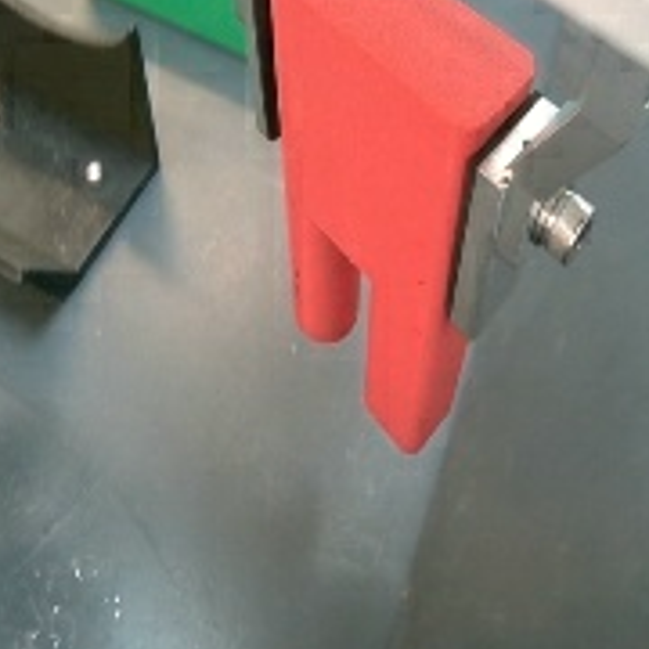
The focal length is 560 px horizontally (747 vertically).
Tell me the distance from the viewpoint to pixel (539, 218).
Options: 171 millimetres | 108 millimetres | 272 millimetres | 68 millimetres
108 millimetres

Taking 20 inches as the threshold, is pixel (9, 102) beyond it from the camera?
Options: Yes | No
No

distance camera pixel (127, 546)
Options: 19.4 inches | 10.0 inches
10.0 inches

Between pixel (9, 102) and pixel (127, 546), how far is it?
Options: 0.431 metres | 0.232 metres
0.232 metres

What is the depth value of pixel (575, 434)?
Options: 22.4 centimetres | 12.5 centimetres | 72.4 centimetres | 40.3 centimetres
22.4 centimetres

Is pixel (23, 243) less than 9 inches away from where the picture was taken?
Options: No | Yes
No

